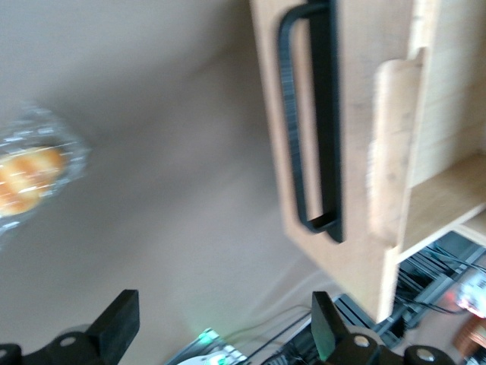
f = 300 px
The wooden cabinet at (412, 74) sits 18.0 cm from the camera.
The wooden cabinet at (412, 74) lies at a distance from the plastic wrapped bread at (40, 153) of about 39.3 cm.
